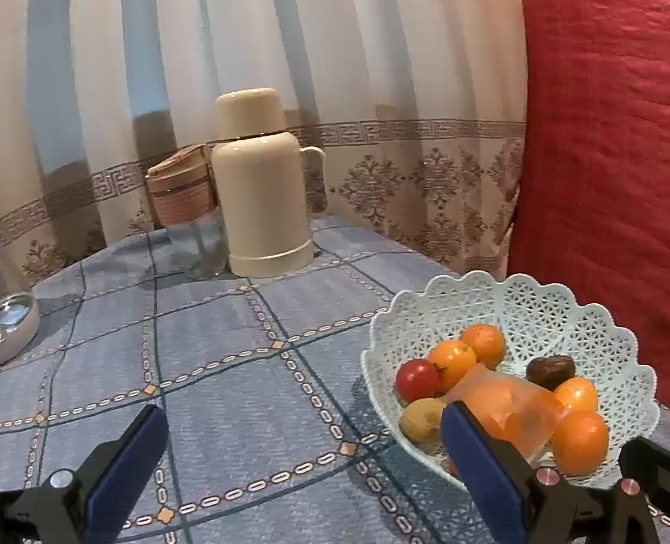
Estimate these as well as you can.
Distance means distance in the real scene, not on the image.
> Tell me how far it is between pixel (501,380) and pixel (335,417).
Around 11.6cm, point to point.
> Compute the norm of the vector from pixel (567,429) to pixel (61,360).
approx 46.6cm
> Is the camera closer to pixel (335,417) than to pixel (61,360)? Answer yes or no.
Yes.
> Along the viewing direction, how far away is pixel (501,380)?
Roughly 18.2cm from the viewpoint.
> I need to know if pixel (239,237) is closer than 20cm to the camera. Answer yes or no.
No.
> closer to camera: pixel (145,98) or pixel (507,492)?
Closer: pixel (507,492)
